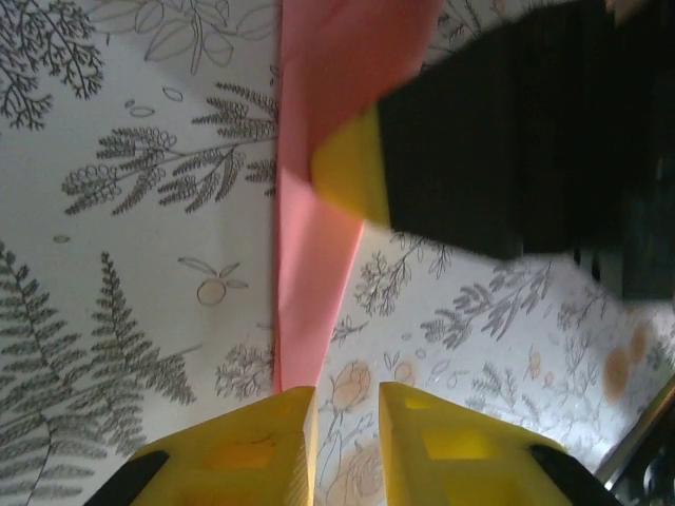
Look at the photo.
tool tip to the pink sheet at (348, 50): 12 cm
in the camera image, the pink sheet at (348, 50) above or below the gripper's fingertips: above
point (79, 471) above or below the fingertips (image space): below
